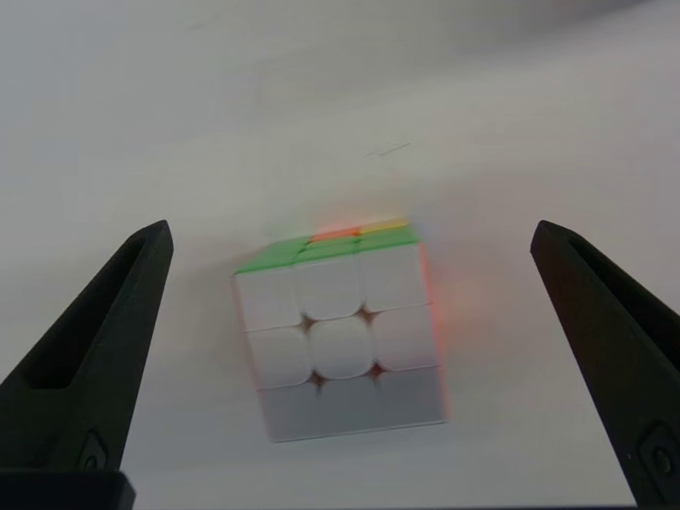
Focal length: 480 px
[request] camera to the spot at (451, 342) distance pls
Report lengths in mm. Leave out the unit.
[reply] 194
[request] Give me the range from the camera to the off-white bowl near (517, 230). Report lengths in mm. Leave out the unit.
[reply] can't see any off-white bowl
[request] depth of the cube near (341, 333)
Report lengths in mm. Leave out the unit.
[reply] 140
